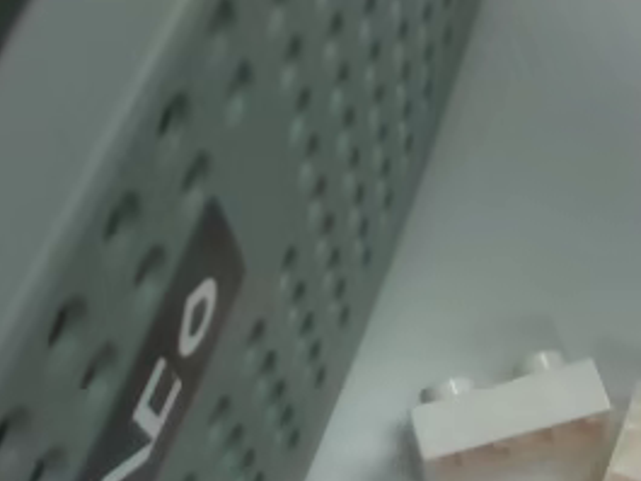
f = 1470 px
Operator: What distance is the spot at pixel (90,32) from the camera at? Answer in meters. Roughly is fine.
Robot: ~0.10 meters
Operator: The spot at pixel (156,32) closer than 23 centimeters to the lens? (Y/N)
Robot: Y
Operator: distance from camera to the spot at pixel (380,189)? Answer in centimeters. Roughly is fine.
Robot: ~22 centimeters
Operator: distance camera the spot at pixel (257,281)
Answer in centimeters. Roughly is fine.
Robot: ~17 centimeters
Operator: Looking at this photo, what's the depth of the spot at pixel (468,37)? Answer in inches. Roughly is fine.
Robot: ~10 inches
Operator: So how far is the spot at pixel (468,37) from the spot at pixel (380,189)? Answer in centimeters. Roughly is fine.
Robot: ~5 centimeters
